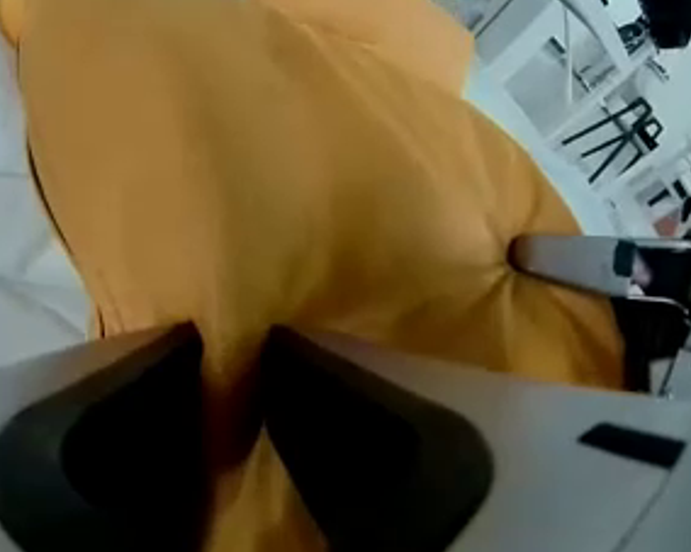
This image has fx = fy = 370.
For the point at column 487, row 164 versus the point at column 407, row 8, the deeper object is the point at column 407, row 8.
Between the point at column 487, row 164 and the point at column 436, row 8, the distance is 37.4 cm.
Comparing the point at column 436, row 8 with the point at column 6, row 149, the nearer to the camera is the point at column 6, row 149.
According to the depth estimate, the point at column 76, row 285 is 24.5 cm from the camera.
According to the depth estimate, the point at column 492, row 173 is 21.7 cm from the camera.
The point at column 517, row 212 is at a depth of 22.4 cm.
